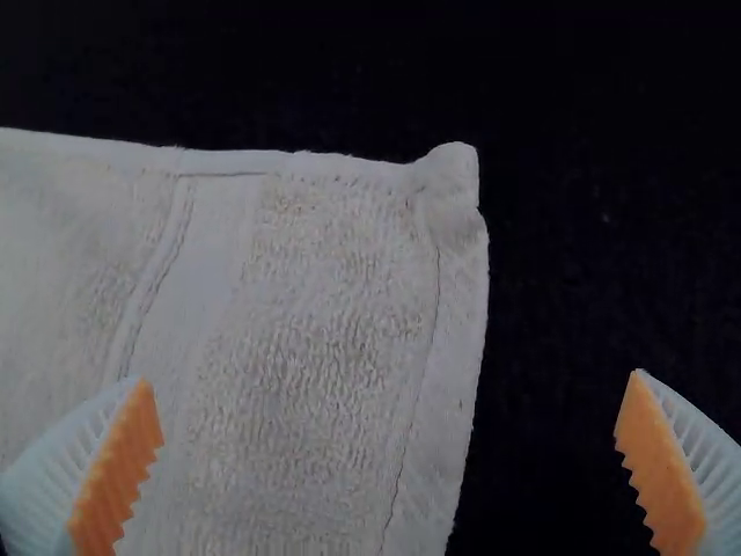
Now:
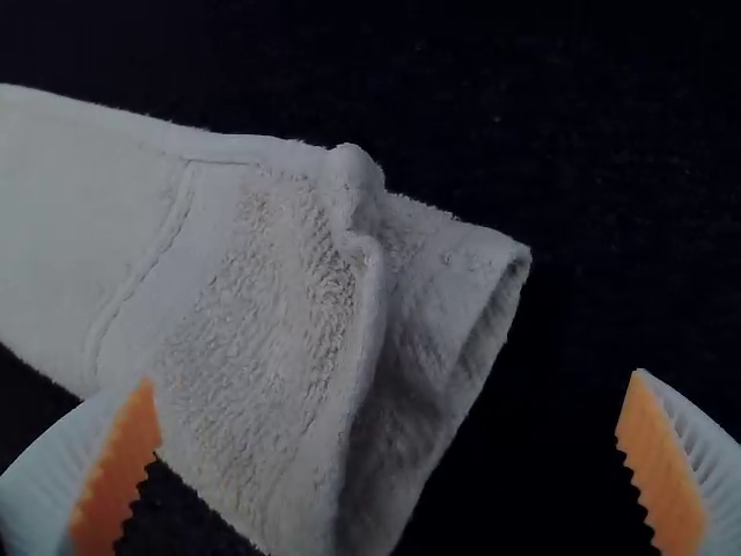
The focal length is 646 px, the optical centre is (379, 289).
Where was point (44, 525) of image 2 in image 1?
on the gripper
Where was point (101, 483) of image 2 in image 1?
on the gripper
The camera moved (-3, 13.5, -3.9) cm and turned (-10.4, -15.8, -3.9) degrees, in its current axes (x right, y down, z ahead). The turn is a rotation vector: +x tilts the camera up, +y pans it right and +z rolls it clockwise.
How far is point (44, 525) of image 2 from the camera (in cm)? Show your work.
Same point in image 1: it moves with the camera, so can't triangulate
Estimated depth: about 7.9 cm
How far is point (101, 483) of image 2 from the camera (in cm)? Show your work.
Same point in image 1: it moves with the camera, so can't triangulate
Estimated depth: about 9.4 cm
